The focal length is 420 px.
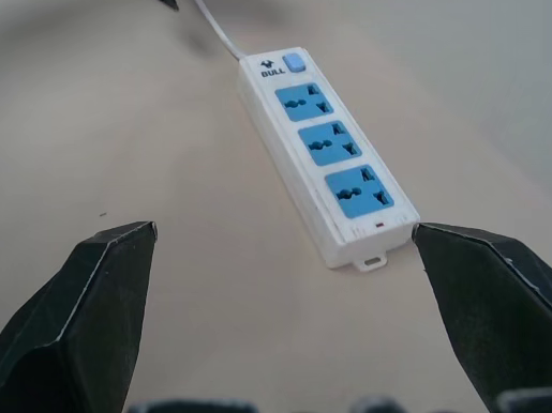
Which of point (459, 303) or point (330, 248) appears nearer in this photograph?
point (459, 303)

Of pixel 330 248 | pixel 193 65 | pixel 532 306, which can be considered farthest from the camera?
pixel 193 65

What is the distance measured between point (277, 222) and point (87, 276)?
0.222 metres

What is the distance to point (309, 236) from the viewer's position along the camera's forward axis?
283mm

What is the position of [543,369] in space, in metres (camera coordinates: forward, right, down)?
(0.066, 0.040, 0.024)

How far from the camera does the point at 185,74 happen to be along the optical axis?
0.355 meters

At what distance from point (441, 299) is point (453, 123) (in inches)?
12.03

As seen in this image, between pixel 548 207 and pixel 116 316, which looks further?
pixel 548 207

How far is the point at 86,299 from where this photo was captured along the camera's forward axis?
2.47 inches

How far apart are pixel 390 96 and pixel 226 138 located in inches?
5.99

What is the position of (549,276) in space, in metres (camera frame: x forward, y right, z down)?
(0.070, 0.043, 0.011)

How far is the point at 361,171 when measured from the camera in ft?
0.915

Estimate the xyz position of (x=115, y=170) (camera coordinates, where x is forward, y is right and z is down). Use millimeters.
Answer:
(291, -113, -25)

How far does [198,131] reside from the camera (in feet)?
1.057

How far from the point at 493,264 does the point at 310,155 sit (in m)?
0.208

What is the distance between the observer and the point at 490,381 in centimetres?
7.8

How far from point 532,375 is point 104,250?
72mm

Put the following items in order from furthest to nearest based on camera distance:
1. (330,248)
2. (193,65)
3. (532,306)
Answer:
(193,65), (330,248), (532,306)

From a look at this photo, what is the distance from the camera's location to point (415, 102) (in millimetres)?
372

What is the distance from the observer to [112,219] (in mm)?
270

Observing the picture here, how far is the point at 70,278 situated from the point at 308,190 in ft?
0.690

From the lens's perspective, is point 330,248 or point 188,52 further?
point 188,52

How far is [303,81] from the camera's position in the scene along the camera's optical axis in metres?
0.317
